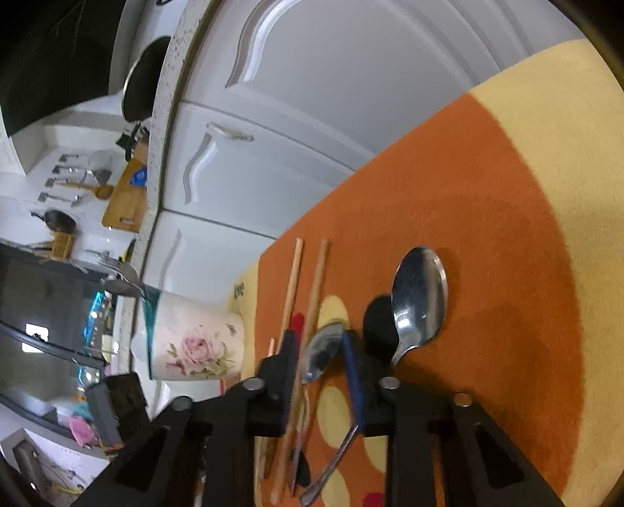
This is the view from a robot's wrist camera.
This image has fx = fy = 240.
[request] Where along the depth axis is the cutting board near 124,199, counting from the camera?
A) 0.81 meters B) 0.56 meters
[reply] A
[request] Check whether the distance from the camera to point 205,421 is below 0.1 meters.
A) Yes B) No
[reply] A
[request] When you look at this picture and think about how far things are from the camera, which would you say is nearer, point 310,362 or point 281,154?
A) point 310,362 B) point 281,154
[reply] A
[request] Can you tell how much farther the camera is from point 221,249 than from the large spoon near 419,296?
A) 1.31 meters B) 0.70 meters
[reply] B
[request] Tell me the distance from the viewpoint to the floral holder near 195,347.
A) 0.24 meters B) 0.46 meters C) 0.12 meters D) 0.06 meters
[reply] A
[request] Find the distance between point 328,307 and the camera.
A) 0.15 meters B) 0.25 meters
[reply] A
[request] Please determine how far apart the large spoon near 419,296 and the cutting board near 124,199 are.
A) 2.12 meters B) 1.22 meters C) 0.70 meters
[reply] B
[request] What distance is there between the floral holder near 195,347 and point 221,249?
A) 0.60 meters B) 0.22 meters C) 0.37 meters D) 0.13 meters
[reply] A
